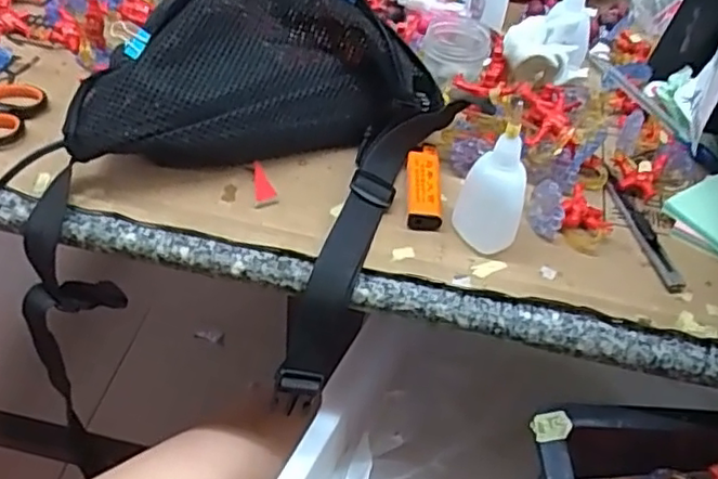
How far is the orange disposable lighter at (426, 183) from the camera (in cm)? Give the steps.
Endpoints: (423, 146), (425, 231)
Physical size ≈ 5.9 cm
Size in pixels = sqrt((425 - 423)^2 + (231 - 146)^2) = 85 px
Focal length ≈ 690 px
Distance from the camera = focal length * physical size / size in pixels = 690 * 5.9 / 85 = 47.9 cm
